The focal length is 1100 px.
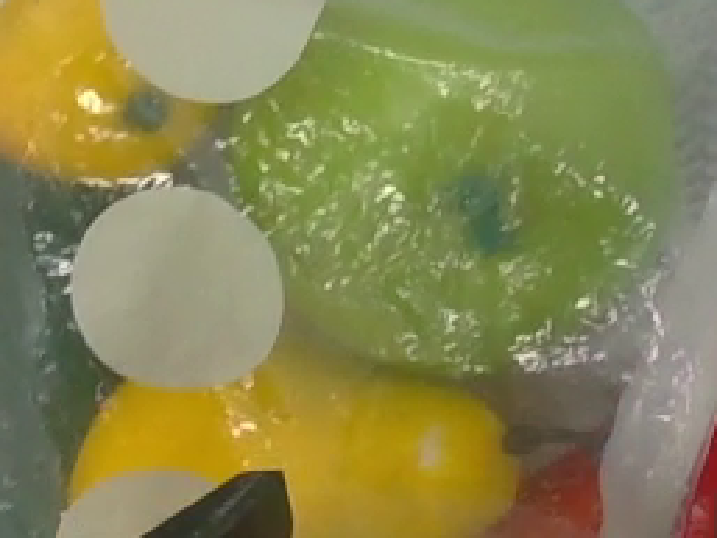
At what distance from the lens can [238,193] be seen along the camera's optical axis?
0.554 ft

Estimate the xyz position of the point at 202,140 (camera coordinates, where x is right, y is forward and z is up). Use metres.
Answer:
(-0.022, 0.168, 0.019)

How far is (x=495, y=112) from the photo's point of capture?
0.544 ft

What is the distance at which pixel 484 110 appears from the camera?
16.6cm

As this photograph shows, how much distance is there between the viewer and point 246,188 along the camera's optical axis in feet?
0.553

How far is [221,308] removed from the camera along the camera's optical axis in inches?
6.76

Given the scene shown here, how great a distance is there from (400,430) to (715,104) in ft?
0.324

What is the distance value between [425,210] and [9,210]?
0.062 meters

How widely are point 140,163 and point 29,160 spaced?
1.7 centimetres

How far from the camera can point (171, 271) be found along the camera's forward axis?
171mm

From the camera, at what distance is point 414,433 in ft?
0.572

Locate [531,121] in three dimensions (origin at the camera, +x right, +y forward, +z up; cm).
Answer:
(2.6, 16.6, 2.2)

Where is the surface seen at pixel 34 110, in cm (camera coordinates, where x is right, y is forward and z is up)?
(-4.7, 17.1, 2.3)

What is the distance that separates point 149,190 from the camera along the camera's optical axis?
0.170 meters

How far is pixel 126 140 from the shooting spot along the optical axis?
16.9cm
